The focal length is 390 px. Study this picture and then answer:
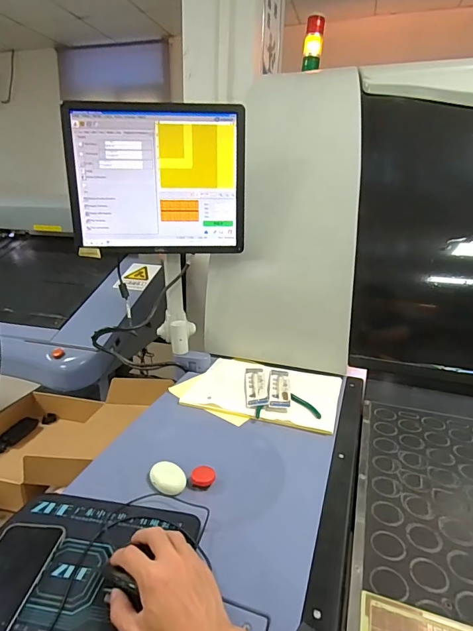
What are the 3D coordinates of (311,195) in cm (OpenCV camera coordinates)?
(18.1, -28.8, 93.4)

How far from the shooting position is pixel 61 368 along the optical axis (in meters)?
1.489

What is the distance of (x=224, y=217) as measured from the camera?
88.2 centimetres

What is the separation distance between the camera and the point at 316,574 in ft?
1.495

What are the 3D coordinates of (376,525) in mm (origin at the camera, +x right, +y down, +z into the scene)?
(189, 283, 524)

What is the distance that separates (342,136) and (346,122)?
47 mm

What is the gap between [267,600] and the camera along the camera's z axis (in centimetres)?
42.6

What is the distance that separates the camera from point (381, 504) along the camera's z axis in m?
0.562

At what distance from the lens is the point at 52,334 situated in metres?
1.562

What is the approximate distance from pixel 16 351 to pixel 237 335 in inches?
38.43

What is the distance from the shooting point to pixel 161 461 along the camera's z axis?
2.125 ft

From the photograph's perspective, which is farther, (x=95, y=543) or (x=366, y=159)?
(x=366, y=159)

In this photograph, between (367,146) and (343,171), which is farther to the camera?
(367,146)

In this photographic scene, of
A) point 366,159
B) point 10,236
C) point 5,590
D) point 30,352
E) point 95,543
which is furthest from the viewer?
point 10,236

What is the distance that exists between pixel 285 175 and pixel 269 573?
816mm

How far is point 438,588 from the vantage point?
1.450ft

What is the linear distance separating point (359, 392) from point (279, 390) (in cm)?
20.7

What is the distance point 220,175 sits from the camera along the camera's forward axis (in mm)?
854

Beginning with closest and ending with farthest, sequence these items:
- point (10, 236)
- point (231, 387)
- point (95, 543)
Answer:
point (95, 543) → point (231, 387) → point (10, 236)

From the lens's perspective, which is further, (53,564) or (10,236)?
(10,236)

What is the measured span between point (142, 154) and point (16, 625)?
791 millimetres

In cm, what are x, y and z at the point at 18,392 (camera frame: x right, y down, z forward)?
(-95.8, 34.0, 170.9)

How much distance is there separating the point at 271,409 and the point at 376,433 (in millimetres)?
202
